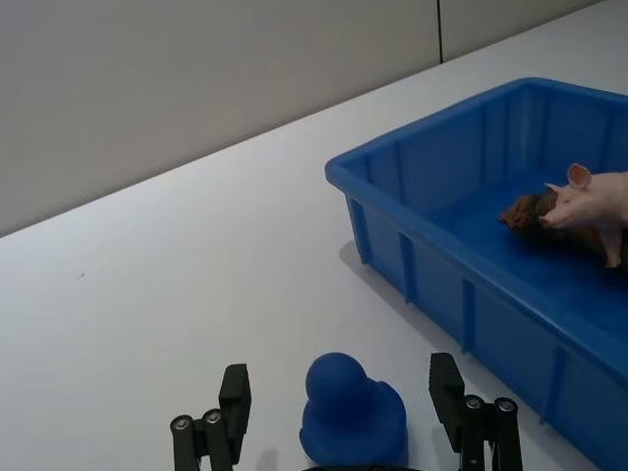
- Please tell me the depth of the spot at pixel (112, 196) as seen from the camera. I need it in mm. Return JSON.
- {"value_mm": 456}
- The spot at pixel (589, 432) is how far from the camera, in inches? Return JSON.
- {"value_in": 6.5}
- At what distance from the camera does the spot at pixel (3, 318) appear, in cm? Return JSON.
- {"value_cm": 32.2}
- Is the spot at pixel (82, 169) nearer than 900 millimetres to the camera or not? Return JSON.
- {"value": true}
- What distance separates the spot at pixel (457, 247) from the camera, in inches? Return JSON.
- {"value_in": 7.2}
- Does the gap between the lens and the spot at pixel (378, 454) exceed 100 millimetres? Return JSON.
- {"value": true}
